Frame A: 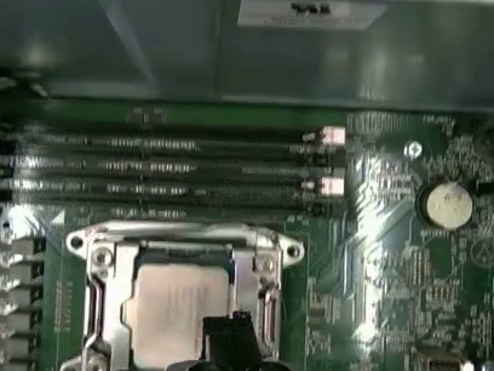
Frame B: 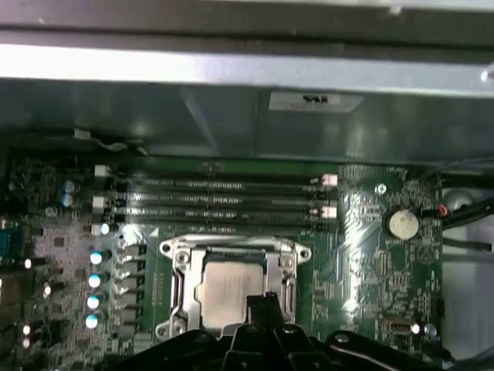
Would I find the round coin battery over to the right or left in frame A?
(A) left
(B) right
B
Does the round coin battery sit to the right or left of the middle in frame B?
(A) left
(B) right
B
